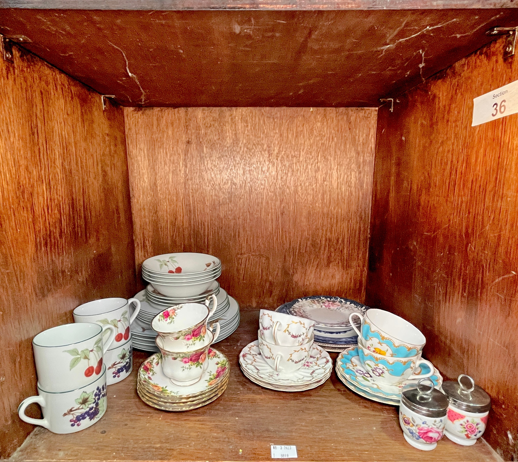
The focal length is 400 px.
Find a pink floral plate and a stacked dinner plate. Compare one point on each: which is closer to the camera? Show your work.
Pink floral plate: at (295, 377), depth ≈ 60.5 cm
Stacked dinner plate: at (155, 307), depth ≈ 73.9 cm
Depths: 60.5 < 73.9
Closer: pink floral plate
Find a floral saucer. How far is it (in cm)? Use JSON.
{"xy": [366, 377], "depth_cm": 60.4}
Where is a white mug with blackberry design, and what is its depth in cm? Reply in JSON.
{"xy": [69, 406], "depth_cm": 50.8}
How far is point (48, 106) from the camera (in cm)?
56.6
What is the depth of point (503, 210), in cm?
47.8
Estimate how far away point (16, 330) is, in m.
0.49
